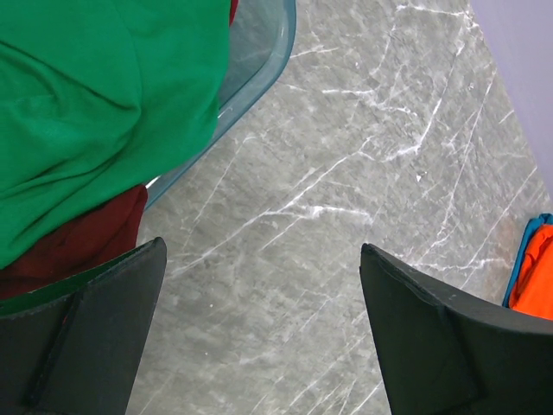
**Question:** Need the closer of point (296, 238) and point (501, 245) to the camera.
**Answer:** Pretty sure it's point (296, 238).

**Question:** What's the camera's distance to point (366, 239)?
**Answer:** Approximately 41.7 cm.

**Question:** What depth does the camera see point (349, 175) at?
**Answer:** The depth is 39.7 cm.

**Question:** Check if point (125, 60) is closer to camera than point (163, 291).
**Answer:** yes

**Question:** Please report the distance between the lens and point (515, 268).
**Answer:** Approximately 63.7 cm.

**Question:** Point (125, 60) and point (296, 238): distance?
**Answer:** About 23.3 cm, straight-line.

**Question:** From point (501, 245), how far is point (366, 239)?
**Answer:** They're about 35.9 cm apart.

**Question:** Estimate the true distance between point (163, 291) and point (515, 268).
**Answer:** Somewhere around 65.5 cm.

